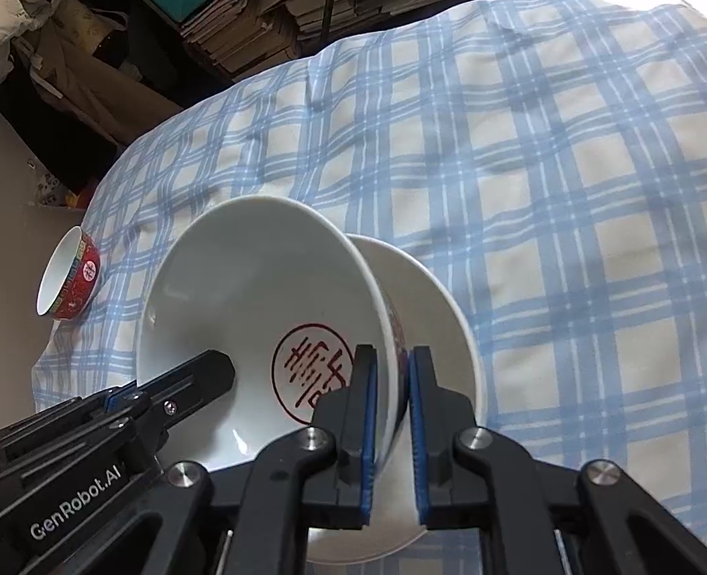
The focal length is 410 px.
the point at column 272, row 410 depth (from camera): 6.6 in
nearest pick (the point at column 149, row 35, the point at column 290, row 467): the point at column 290, row 467
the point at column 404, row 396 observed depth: 4.2 in
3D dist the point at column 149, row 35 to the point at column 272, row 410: 45.7 in
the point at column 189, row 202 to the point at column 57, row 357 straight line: 11.8 in
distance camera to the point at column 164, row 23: 34.4 in
